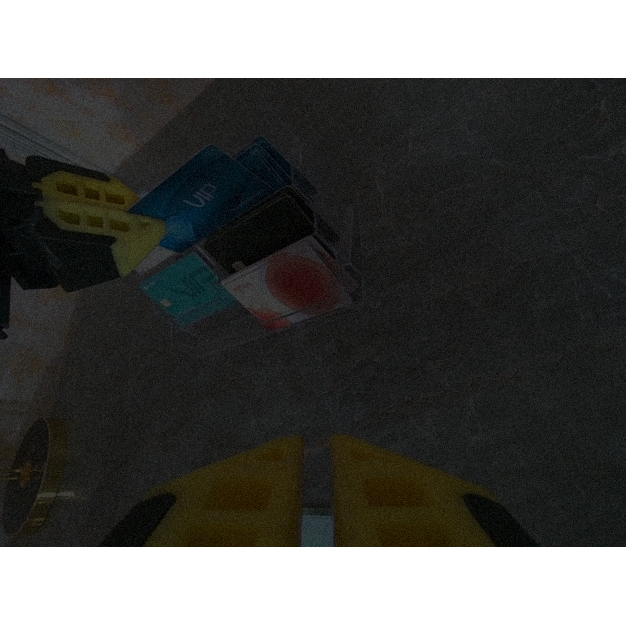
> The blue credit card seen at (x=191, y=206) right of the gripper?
No.
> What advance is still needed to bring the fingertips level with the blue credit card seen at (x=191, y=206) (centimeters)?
16.6
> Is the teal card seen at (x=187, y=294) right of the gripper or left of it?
left
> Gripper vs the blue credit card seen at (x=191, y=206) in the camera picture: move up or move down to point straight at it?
up
